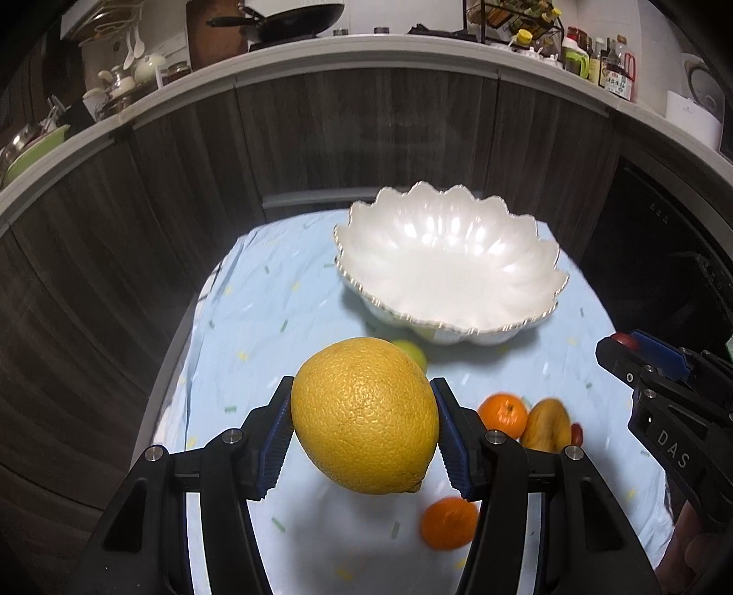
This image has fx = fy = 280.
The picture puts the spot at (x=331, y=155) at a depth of fifty-nine centimetres.
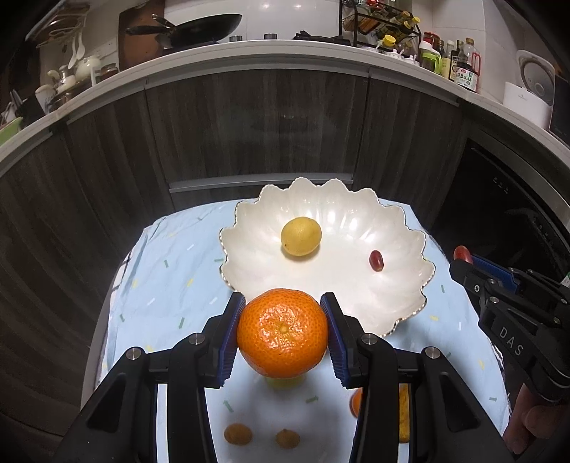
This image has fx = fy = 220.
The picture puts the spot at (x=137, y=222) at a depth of sixty-nine centimetres.
